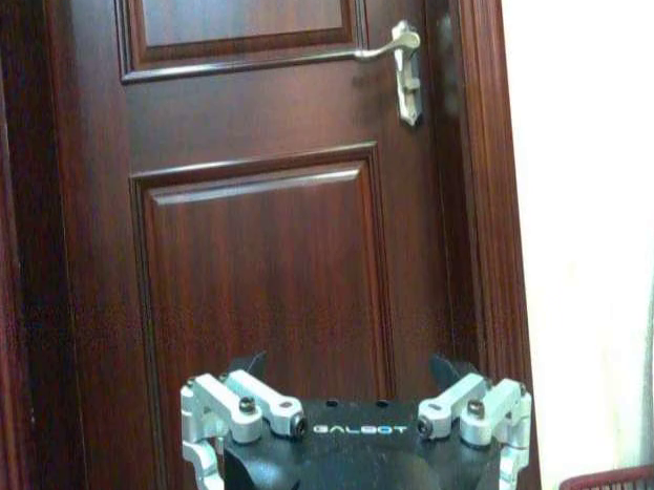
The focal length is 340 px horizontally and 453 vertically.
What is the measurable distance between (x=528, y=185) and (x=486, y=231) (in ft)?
0.312

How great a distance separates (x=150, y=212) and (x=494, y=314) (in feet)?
1.915

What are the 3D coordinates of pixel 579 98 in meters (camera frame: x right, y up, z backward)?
(0.407, 0.177, -0.544)

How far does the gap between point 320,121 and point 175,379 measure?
42.9 cm

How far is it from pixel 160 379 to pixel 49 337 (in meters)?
0.169

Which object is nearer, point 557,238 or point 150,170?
point 557,238

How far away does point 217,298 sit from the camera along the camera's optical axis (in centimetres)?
60.9

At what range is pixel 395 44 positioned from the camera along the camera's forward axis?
0.587 m

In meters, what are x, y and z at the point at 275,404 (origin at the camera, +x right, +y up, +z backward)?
(-0.021, -0.049, -0.141)

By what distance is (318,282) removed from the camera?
24.38 inches

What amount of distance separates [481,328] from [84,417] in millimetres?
670

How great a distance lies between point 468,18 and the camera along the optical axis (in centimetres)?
52.7

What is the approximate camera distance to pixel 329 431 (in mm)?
132

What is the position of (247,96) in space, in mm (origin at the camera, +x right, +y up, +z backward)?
(-142, 199, -614)

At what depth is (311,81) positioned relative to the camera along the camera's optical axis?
62.2cm

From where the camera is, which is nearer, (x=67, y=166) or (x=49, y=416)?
(x=49, y=416)

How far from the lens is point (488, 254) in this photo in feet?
1.712

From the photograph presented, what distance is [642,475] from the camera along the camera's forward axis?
0.526 meters

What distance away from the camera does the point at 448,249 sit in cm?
60.8

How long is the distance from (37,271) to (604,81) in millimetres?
920
